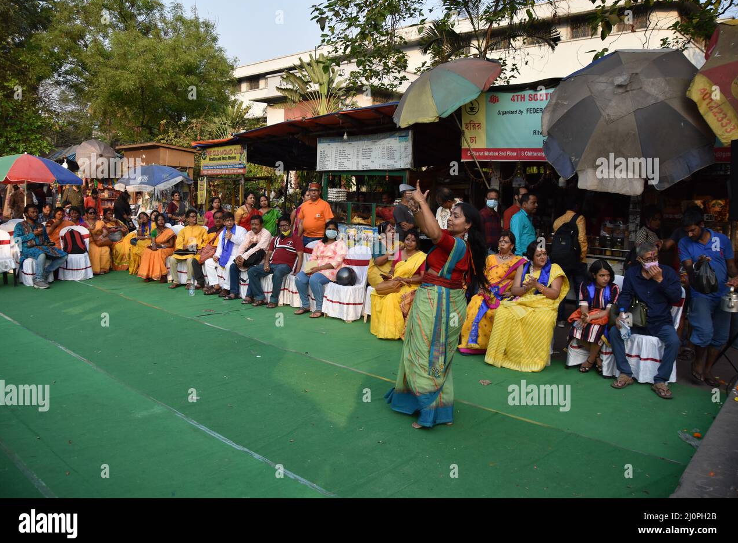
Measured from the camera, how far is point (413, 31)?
89.7ft

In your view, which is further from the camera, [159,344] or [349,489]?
[159,344]

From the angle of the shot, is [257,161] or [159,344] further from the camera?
[257,161]

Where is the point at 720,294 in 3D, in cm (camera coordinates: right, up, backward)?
(350, -23, -592)

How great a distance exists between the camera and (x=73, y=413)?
16.3ft

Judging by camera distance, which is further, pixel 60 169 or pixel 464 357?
pixel 60 169

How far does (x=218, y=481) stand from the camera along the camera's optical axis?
12.6ft

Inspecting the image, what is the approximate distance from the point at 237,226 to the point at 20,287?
4.22 meters

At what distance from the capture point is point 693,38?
10.0 m

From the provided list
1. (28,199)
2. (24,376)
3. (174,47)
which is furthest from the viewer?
(174,47)

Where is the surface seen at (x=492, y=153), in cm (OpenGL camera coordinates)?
(175, 168, -843)

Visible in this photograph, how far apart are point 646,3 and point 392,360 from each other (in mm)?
5525

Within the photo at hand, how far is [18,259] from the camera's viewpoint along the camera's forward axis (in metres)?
10.8

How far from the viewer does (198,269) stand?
10.4 metres

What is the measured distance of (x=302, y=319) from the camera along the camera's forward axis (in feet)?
28.0

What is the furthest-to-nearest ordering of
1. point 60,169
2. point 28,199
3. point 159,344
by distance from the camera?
point 28,199
point 60,169
point 159,344

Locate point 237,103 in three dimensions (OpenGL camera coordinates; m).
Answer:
(-6.35, 8.13, -28.63)

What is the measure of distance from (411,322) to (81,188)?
1854 centimetres

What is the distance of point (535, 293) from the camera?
661 centimetres

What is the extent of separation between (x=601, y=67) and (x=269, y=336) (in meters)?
5.16

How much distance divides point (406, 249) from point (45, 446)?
4462 millimetres

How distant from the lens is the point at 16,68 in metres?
19.8
